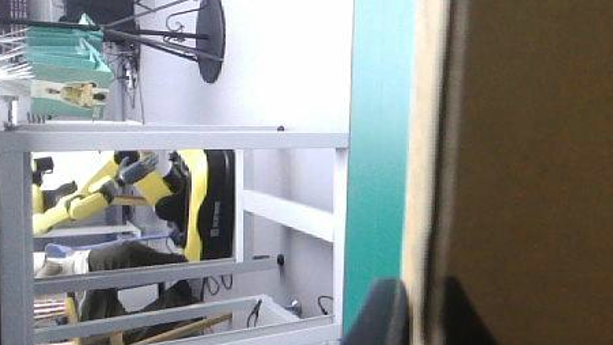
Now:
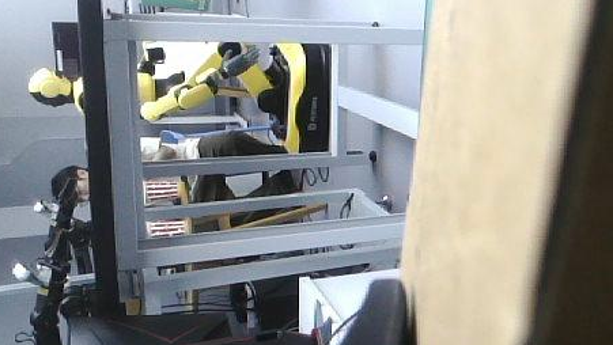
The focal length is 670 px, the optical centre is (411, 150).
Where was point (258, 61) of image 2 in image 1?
[157, 168]
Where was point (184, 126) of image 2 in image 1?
[70, 239]
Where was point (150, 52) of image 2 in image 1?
[38, 162]
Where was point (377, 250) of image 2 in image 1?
out of view
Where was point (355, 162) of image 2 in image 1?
[261, 267]
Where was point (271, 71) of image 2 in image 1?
[170, 177]
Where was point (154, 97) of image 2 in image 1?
[42, 208]
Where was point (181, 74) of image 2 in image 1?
[72, 183]
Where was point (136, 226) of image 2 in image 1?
out of view
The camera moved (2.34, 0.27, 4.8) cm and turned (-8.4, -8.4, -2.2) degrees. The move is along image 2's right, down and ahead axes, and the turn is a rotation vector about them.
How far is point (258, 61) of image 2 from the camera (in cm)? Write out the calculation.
In image 1: (157, 168)
Lens distortion: small
Corrected for the turn = (157, 168) rotated by (8.4, 8.4, 2.2) degrees = (264, 63)
Parallax in x = 264 - 258 = 6 px, too small to triangulate
Depth by eye ~ 337.2 cm
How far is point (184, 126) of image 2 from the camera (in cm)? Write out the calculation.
In image 1: (70, 239)
Lens distortion: small
Corrected for the turn = (70, 239) rotated by (8.4, 8.4, 2.2) degrees = (187, 127)
Parallax in x = 187 - 184 = 3 px, too small to triangulate
Depth by eye ~ 401.9 cm
